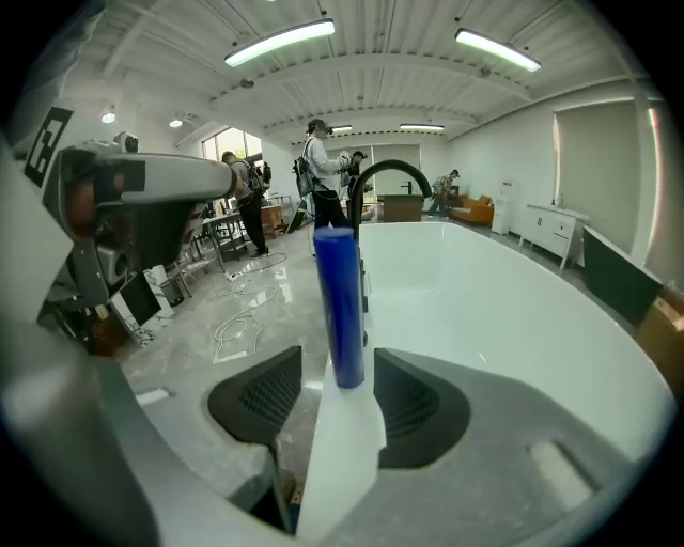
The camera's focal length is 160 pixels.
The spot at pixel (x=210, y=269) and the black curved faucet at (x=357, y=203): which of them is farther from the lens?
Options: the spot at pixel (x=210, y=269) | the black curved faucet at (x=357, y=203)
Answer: the spot at pixel (x=210, y=269)
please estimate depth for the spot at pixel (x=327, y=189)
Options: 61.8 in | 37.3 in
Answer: 61.8 in
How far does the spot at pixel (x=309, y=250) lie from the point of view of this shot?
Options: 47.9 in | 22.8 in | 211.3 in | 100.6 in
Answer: 100.6 in
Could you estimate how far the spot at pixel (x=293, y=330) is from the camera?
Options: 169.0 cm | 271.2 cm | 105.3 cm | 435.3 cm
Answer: 105.3 cm
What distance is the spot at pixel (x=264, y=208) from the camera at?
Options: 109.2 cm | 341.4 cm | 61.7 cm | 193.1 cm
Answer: 341.4 cm
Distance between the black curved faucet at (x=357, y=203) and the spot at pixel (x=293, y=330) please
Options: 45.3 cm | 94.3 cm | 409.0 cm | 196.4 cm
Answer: 94.3 cm
